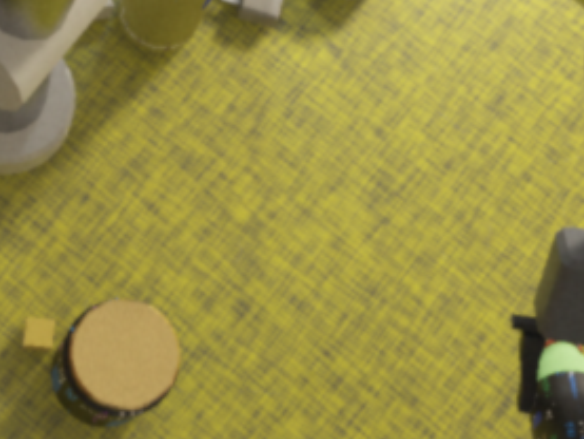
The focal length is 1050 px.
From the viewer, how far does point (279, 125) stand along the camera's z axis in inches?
38.51

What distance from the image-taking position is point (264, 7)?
983 millimetres

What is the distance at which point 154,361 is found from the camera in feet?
2.492

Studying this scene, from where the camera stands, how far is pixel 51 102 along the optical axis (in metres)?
0.881
